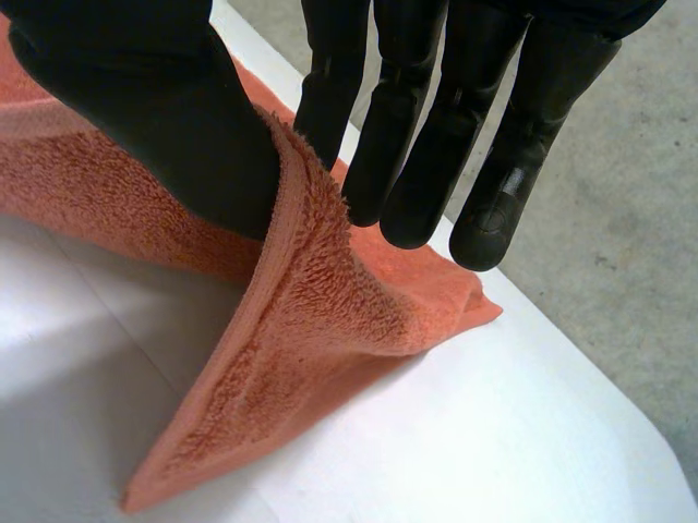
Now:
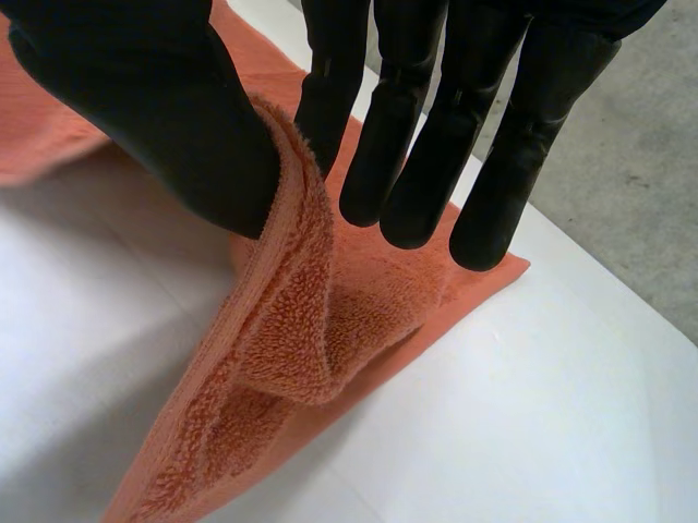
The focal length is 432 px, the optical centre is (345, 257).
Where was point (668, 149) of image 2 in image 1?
[634, 236]
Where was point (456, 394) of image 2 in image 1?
[462, 496]
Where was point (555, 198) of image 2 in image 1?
[528, 271]
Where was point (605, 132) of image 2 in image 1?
[578, 213]
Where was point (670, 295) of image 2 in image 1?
[632, 375]
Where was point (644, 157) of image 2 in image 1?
[612, 240]
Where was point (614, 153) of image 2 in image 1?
[585, 234]
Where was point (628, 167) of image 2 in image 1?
[598, 248]
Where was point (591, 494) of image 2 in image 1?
out of view
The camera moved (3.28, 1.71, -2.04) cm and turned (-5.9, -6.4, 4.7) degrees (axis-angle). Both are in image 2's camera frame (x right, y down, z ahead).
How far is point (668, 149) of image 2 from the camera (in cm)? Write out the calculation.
In image 1: (634, 236)
Lens distortion: small
With the camera's turn undone = (634, 236) rotated by (5.9, 6.4, -4.7) degrees = (710, 159)
Parallax in x = 710 - 668 = 42 px
Pixels from centre = 710 - 345 = 365 px
Depth = (focal length · move right - pixels from centre · move ahead) / parallax = (432 · 3.28 - 365 · (-2.04)) / 42 = (1416.96 - (-744.6)) / 42 = 2161.56 / 42 = 51.5 cm
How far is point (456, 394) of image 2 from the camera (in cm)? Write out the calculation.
In image 1: (462, 496)
Lens distortion: small
With the camera's turn undone = (462, 496) rotated by (5.9, 6.4, -4.7) degrees = (526, 437)
Parallax in x = 526 - 456 = 70 px
Pixels from centre = 526 - 345 = 181 px
Depth = (focal length · move right - pixels from centre · move ahead) / parallax = (432 · 3.28 - 181 · (-2.04)) / 70 = (1416.96 - (-369.24)) / 70 = 1786.2 / 70 = 25.5 cm
